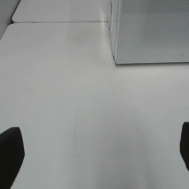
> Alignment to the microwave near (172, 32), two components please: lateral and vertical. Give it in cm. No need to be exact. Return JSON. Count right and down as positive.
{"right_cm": 18, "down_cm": -3}
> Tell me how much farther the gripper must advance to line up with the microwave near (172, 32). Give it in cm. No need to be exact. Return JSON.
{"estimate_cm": 38}
